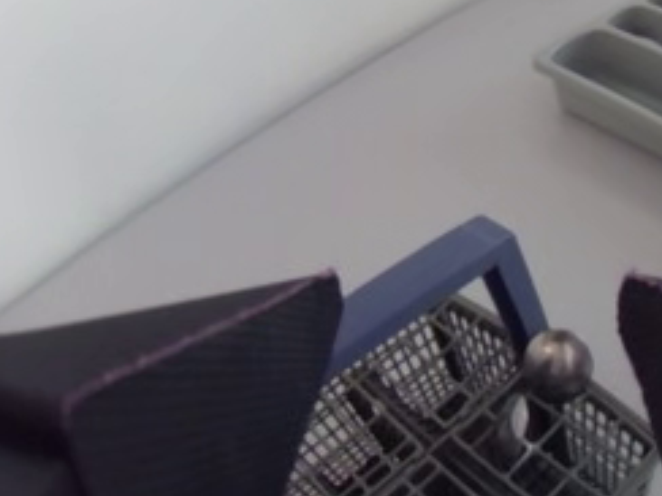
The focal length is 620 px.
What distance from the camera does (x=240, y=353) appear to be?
7.5 centimetres

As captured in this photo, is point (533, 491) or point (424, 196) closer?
point (533, 491)

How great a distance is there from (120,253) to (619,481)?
52.5 cm

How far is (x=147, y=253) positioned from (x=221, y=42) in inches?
9.25

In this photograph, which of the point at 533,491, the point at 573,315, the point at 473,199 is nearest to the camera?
the point at 533,491

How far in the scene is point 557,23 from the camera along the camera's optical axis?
0.66 metres

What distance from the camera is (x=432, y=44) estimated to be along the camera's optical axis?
0.71 m

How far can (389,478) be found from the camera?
23.9 cm

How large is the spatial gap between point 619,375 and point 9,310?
59.6cm

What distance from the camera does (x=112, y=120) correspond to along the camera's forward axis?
612mm

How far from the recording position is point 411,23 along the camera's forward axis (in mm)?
747

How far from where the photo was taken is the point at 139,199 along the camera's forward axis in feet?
2.20

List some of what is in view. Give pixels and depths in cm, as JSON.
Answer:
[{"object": "basket spoon", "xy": [554, 361], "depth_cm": 22.7}, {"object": "blue handle", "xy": [449, 283], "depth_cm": 18.5}]

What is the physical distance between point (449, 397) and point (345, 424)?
0.05m

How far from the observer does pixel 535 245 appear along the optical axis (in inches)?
17.68

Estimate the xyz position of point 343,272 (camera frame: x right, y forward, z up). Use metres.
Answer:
(0.009, 0.500, -0.020)

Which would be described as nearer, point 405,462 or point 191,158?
point 405,462

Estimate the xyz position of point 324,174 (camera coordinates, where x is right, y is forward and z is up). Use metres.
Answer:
(-0.007, 0.595, 0.070)
